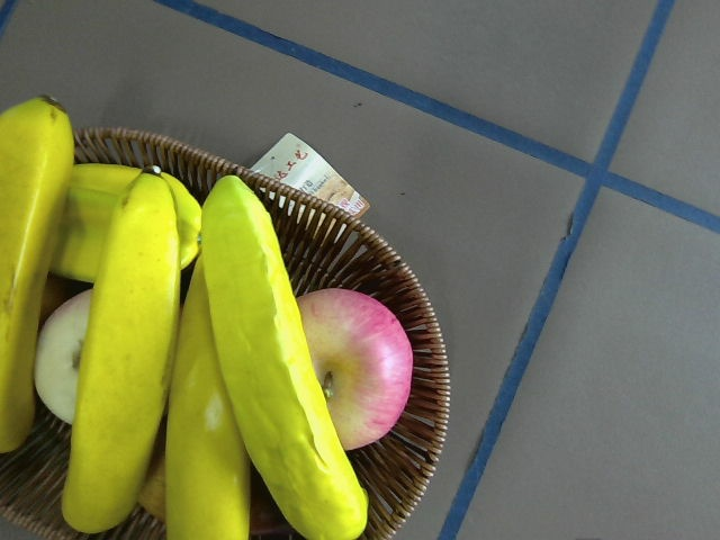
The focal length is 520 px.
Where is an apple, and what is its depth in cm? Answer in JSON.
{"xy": [361, 349], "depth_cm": 24.5}
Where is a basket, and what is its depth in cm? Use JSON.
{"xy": [331, 250], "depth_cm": 30.7}
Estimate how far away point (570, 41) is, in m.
0.34
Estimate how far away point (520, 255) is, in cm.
33.1
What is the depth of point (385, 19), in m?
0.34
